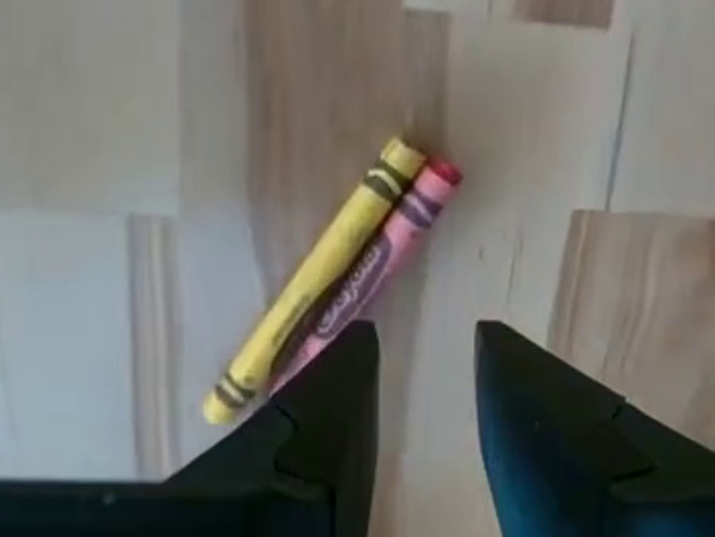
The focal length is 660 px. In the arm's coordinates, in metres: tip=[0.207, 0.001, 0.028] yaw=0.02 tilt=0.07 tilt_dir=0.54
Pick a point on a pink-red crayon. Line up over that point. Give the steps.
Pink-red crayon: at (410, 225)
Where the gripper would land: (406, 268)
Gap right in the image ≈ 0.000 m
Gap up in the image ≈ 0.011 m
Image right, in the arm's axes = (cos(yaw), sin(yaw)) = (cos(0.02), sin(0.02)) = (1.000, 0.020)
Image up, in the arm's axes = (-sin(yaw), cos(yaw)) = (-0.020, 1.000)
Move = gap right × image right + gap up × image up = 0.000 × (1.000, 0.020) + 0.011 × (-0.020, 1.000) = (0.000, 0.011) m
New position = tip + move = (0.207, 0.001) + (0.000, 0.011) = (0.207, 0.012) m
Length of the move = √(0.000² + 0.011²) = 0.011 m
Already lined up (within 0.02 m)? 0.011 < 0.02, so yes
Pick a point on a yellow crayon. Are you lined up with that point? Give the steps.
Yellow crayon: at (314, 282)
Where the gripper would land: (406, 268)
Gap right in the image ≈ -0.020 m
Gap up in the image ≈ -0.002 m
Image right, in the arm's axes = (cos(yaw), sin(yaw)) = (cos(0.02), sin(0.02)) = (1.000, 0.020)
Image up, in the arm's axes = (-sin(yaw), cos(yaw)) = (-0.020, 1.000)
Move = gap right × image right + gap up × image up = -0.020 × (1.000, 0.020) + (-0.002) × (-0.020, 1.000) = (-0.020, -0.002) m
New position = tip + move = (0.207, 0.001) + (-0.020, -0.002) = (0.187, -0.001) m
Length of the move = √((-0.020)² + (-0.002)²) = 0.02010 m
Lined up (within 0.02 m)? 0.02010 ≥ 0.02, so no
